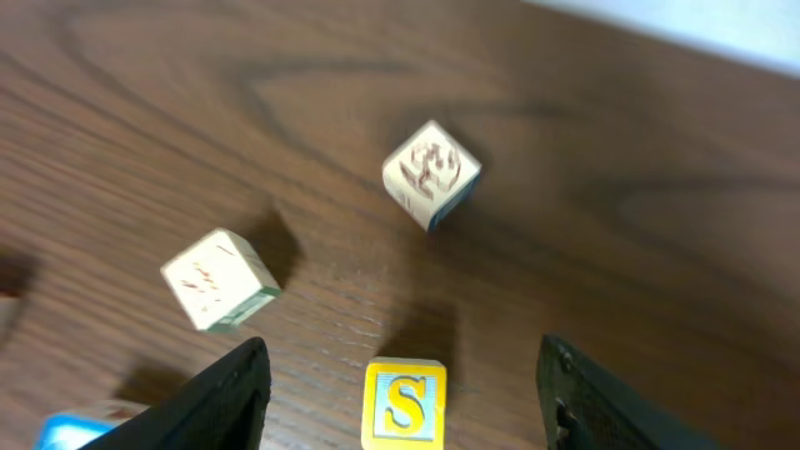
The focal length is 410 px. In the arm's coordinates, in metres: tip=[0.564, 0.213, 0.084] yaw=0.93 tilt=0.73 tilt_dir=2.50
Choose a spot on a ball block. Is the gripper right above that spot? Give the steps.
Ball block: pixel (223, 285)
Where the gripper would land: (396, 363)
Offset right in the image ~ -0.068 m
Offset up in the image ~ 0.028 m
Image right, in the arm's axes = (cos(yaw), sin(yaw)) = (cos(0.93), sin(0.93)) = (0.598, 0.802)
Image up, in the arm's axes = (-sin(yaw), cos(yaw)) = (-0.802, 0.598)
Move = offset right * image right + offset up * image up = -0.068 * (0.598, 0.802) + 0.028 * (-0.802, 0.598) = (-0.063, -0.038) m
Goal = tip + move = (0.564, 0.213) + (-0.063, -0.038) = (0.501, 0.175) m
Length of the move = sqrt((-0.063)**2 + (-0.038)**2) = 0.074 m
Lined up (within 0.02 m)? 0.074 >= 0.02, so no
